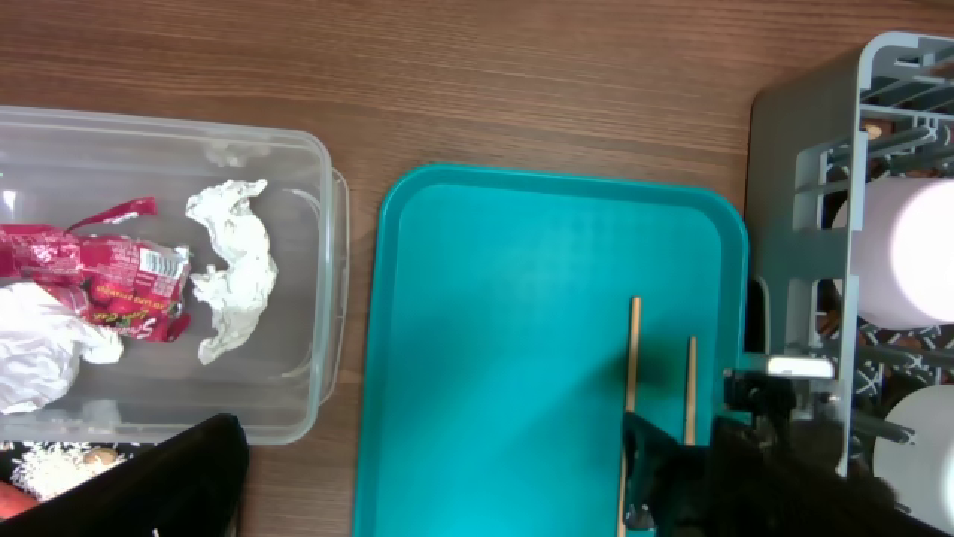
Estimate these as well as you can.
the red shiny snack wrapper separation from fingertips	14.4 in
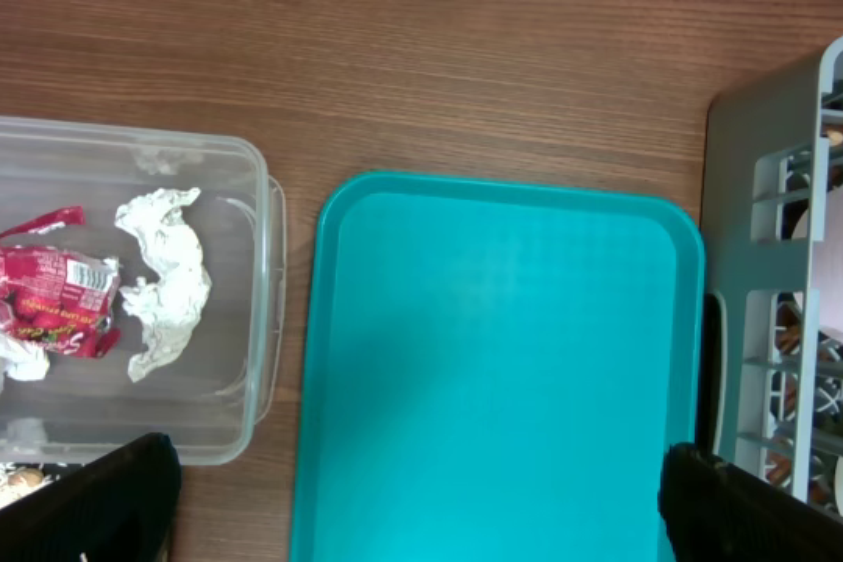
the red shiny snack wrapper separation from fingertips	14.4 in
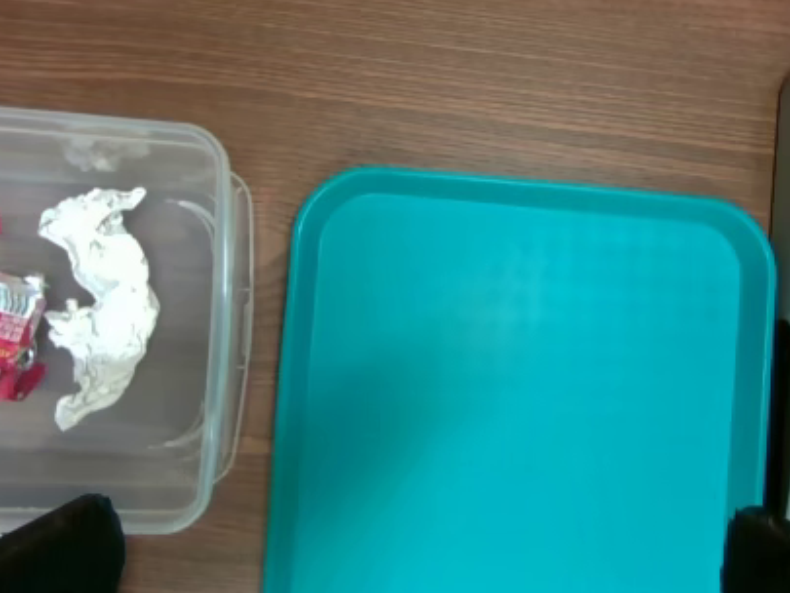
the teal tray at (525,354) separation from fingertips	12.3 in
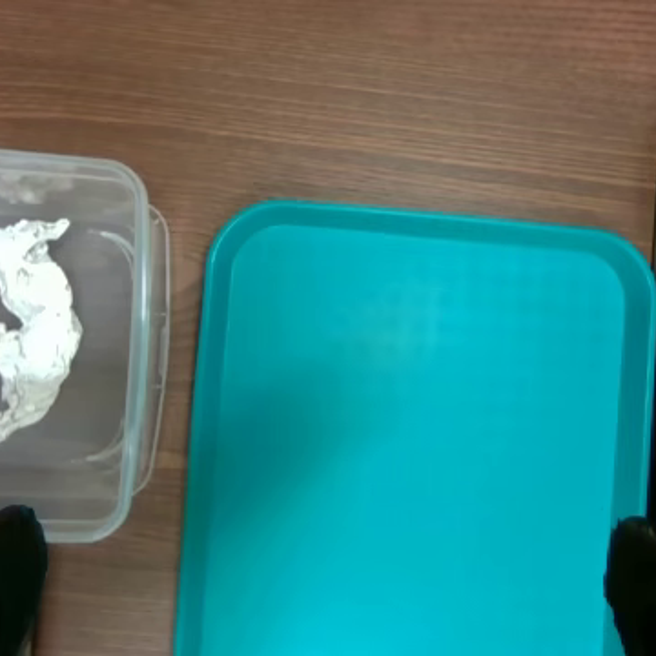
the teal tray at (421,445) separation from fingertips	12.3 in
